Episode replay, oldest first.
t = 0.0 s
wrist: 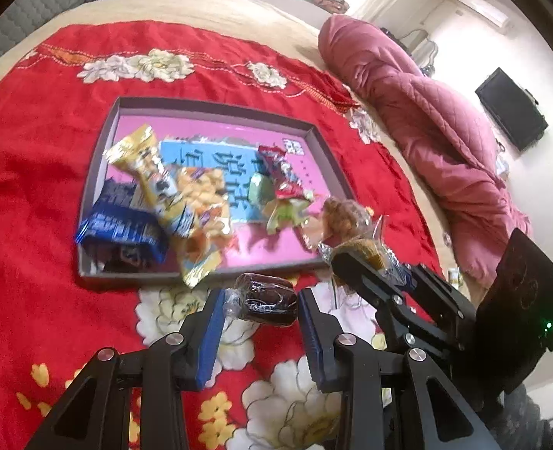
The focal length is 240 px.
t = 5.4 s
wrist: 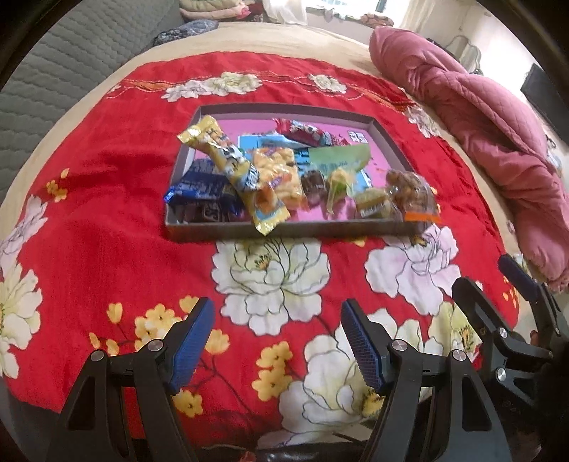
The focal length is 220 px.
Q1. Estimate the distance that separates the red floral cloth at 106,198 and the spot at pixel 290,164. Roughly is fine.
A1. Looks like 0.23 m.

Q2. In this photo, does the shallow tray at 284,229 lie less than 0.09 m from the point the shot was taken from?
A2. No.

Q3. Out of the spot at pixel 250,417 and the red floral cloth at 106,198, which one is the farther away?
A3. The red floral cloth at 106,198 sits farther back.

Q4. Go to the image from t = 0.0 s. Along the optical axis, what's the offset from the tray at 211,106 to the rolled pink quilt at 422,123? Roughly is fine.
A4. By about 0.32 m.

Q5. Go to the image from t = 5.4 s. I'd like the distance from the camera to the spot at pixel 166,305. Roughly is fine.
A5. About 0.16 m from the camera.

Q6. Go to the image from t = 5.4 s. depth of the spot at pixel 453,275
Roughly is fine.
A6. The depth is 0.21 m.

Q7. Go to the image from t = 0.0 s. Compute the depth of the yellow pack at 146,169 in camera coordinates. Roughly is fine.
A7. The depth is 0.13 m.

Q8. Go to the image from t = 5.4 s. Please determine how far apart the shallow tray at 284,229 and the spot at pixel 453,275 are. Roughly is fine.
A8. roughly 0.22 m

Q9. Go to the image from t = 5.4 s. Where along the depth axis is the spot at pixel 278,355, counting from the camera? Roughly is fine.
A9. Roughly 0.16 m.

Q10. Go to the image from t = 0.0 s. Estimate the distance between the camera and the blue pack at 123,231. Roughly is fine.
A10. I'd say 0.14 m.

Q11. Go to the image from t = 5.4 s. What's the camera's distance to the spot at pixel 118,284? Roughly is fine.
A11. Maybe 0.15 m.

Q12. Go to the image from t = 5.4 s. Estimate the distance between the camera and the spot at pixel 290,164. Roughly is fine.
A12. The camera is 0.22 m from the spot at pixel 290,164.

